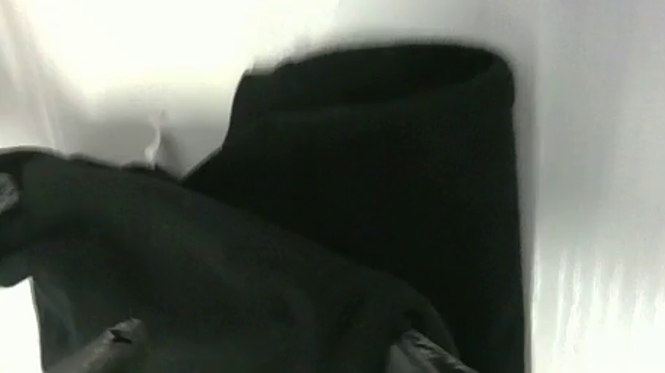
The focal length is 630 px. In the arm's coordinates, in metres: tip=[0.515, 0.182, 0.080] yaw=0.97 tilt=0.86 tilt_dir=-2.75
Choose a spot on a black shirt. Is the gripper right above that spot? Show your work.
Black shirt: pixel (397, 160)
Where the gripper would land: (356, 268)
Error right in the image ≈ 0.001 m
Error up in the image ≈ 0.029 m
Image right, in the arm's axes = (cos(yaw), sin(yaw)) = (cos(0.97), sin(0.97)) = (0.565, 0.825)
Image up, in the arm's axes = (-sin(yaw), cos(yaw)) = (-0.825, 0.565)
Move = error right × image right + error up × image up = 0.001 × (0.565, 0.825) + 0.029 × (-0.825, 0.565) = (-0.023, 0.017) m
Goal = tip + move = (0.515, 0.182) + (-0.023, 0.017) = (0.492, 0.199) m
Distance to move = √((-0.023)² + 0.017²) = 0.029 m
Lined up (within 0.02 m)? 0.029 ≥ 0.02, so no
